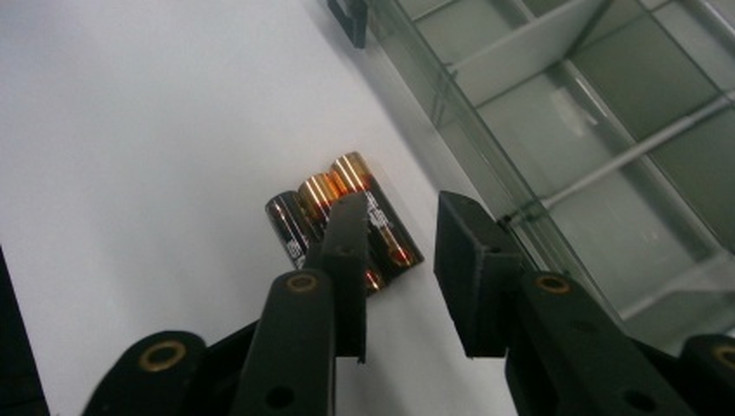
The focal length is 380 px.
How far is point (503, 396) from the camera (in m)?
0.13
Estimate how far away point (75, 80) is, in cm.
17.5
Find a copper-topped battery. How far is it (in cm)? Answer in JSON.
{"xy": [352, 177], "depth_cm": 14.0}
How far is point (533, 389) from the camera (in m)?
0.06
